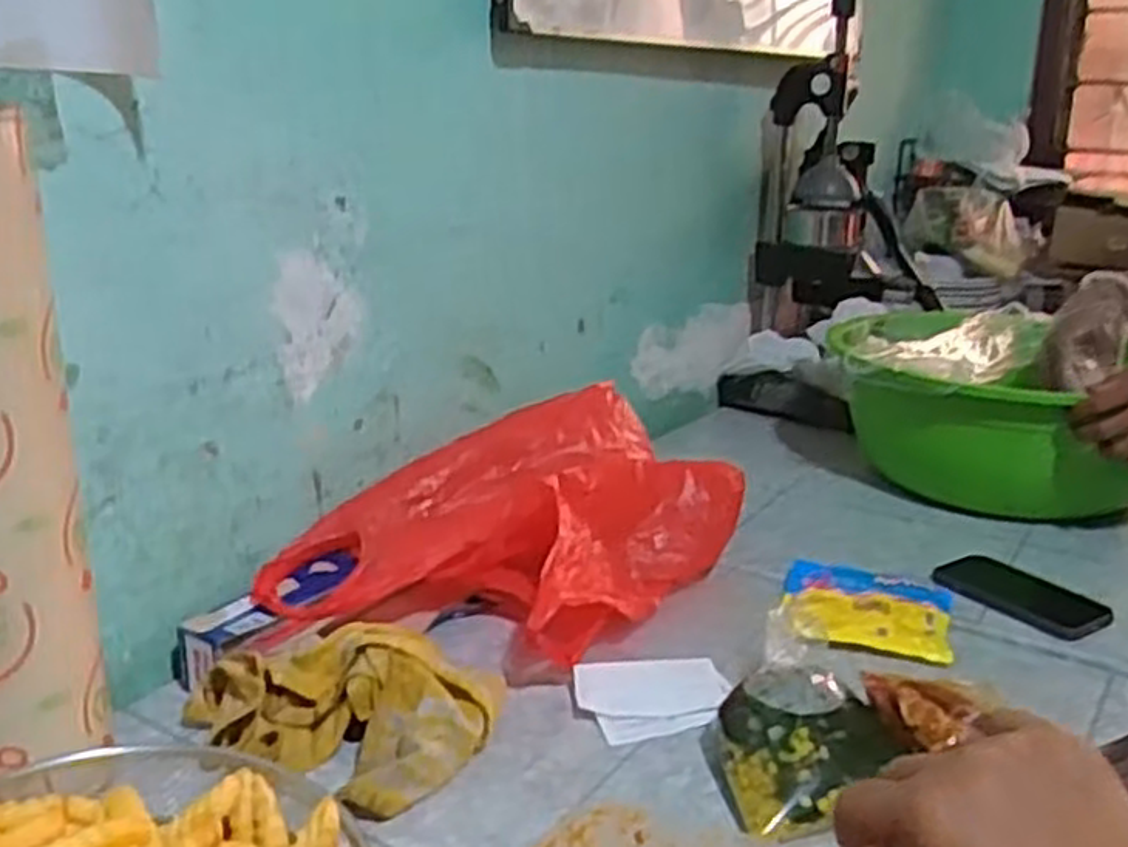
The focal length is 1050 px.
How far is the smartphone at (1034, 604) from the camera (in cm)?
96.2
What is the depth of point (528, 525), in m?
0.827
